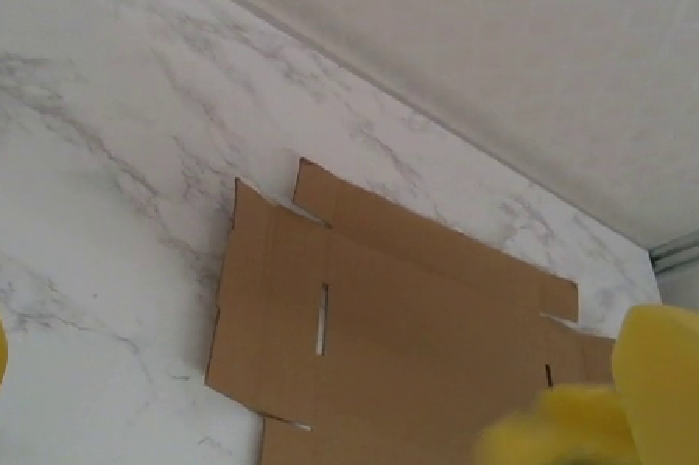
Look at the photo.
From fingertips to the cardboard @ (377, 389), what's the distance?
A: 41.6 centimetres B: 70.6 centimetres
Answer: A: 41.6 centimetres
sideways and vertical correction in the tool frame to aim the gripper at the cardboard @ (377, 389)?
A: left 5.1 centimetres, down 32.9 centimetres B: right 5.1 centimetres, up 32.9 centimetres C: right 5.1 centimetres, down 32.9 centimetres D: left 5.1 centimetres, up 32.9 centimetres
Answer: C: right 5.1 centimetres, down 32.9 centimetres
